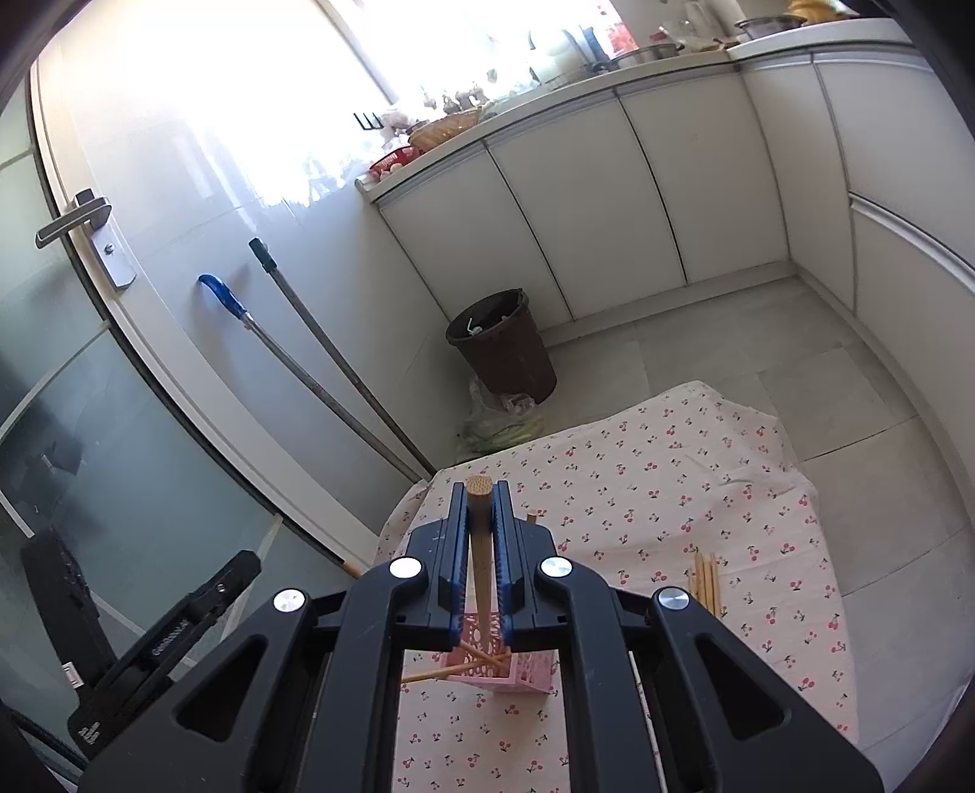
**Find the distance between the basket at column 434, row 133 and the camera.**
932 mm

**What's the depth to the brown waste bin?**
993 mm

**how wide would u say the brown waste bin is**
210 mm

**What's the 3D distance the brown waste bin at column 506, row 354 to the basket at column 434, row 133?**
731 mm

